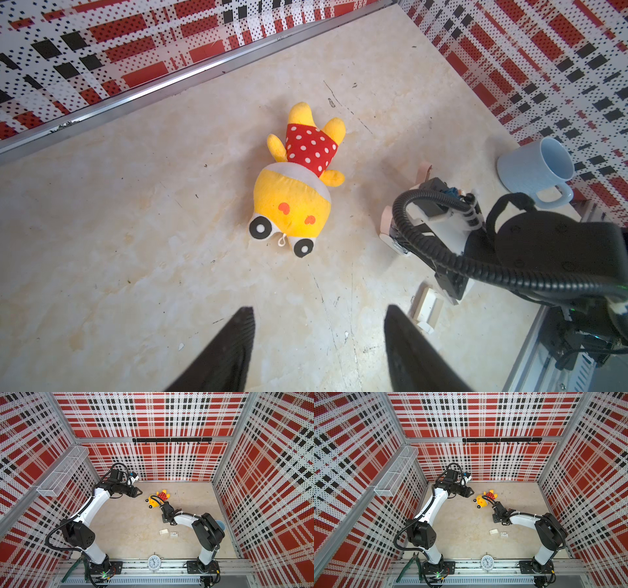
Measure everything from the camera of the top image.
Query: Along the line the hand is pointing, how far ahead of the fingertips does the toy located at (295, 190) lie?
Result: 20.4 centimeters
Query: Compute the lateral displacement of the toy located at (295, 190) from the center of the fingertips.
Result: Left: 2.7 centimeters
